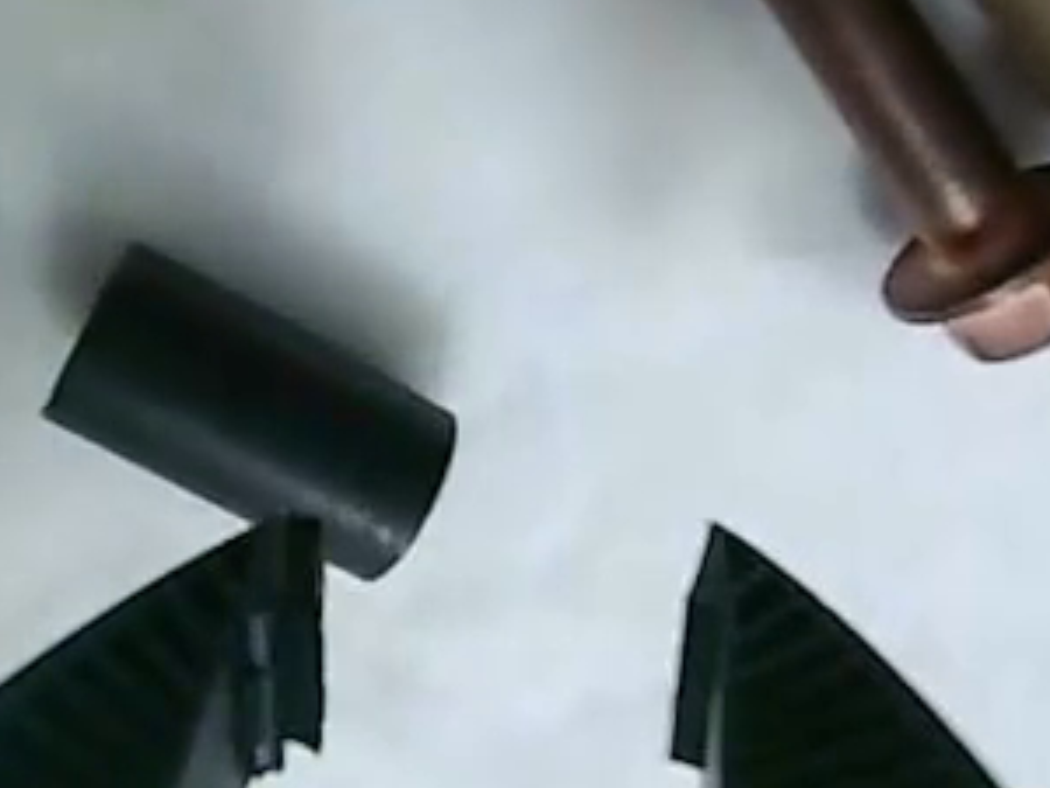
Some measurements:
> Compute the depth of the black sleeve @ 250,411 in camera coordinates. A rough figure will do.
0.13 metres
